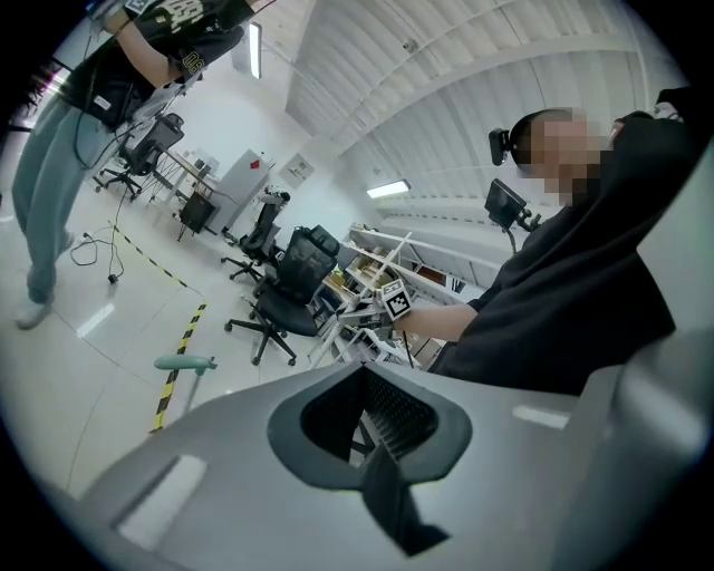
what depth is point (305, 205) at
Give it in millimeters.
3290 mm

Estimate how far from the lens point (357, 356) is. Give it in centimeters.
202 cm

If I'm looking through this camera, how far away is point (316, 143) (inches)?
115 in

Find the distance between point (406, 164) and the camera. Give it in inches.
96 in

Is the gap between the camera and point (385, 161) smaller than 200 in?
Yes

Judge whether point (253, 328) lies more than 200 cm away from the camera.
No

